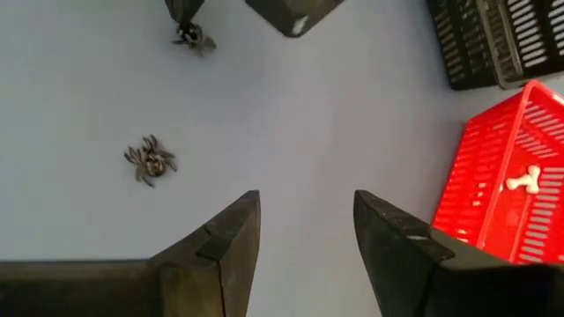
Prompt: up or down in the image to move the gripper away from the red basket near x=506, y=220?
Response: up

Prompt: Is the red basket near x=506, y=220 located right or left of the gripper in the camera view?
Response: right

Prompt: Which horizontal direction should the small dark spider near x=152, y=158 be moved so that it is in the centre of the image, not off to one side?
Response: right

